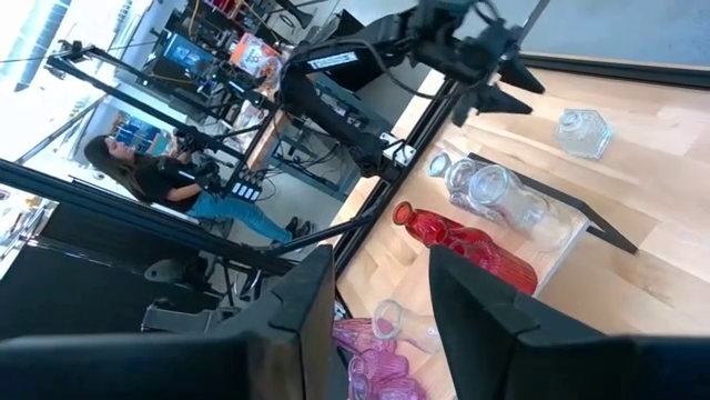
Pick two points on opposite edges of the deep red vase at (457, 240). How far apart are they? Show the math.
Real size ~ 20.5 cm
Edges: (394, 210), (536, 277)
Apparent size = sqrt((536 - 394)**2 + (277 - 210)**2) = 157 px
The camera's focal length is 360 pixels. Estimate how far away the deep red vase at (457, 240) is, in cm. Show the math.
Depth = focal length * real size / apparent size = 360 * 20.5 / 157 = 47.0 cm
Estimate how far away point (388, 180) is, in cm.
97.5
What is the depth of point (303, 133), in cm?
324.4
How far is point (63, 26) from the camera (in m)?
3.624
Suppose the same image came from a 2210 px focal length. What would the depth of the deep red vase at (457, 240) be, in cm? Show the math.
Depth = focal length * real size / apparent size = 2210 * 20.5 / 157 = 288.6 cm
